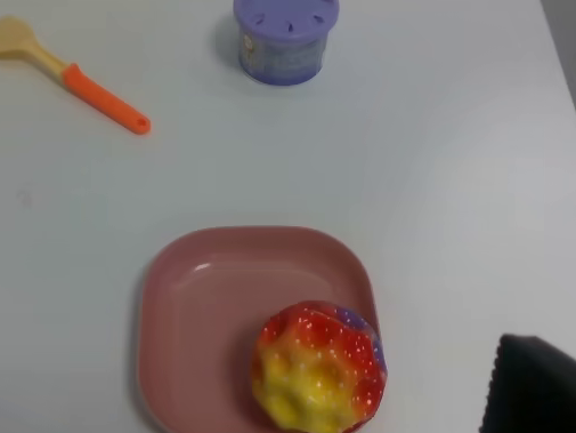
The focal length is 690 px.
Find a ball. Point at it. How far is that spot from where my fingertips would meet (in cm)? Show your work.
Where the fingertips would meet: at (232, 386), depth ≈ 12.0 cm
Ball: at (318, 370), depth ≈ 32.2 cm
Forward = object depth - fingertip depth = 32.2 - 12.0 = 20.2 cm
Right of the fingertips ≈ 4.4 cm
Down from the fingertips ≈ 4.3 cm
Distance = sqrt(forward^2 + right^2 + down^2) = sqrt(20.2^2 + 4.4^2 + 4.3^2) = 21.1 cm
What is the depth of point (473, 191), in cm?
45.9
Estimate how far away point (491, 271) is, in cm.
42.3
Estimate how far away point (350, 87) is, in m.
0.52
